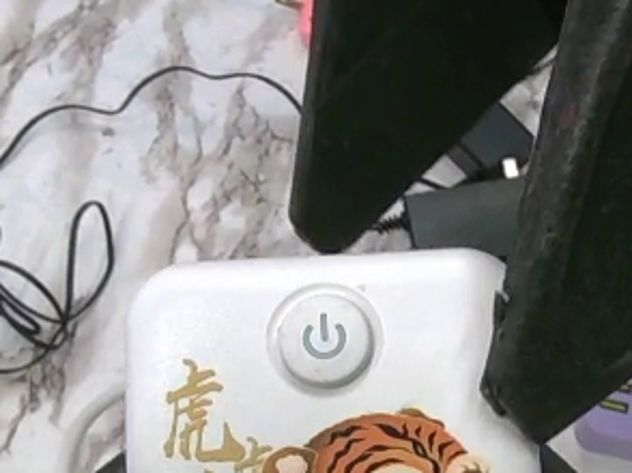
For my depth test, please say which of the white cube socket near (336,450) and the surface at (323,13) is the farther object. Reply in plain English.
The surface at (323,13) is further.

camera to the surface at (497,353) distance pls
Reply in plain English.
The depth is 4.1 in.

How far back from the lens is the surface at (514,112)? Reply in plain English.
19.1 in from the camera.

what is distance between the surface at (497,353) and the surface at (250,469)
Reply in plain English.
Looks like 1.4 in.

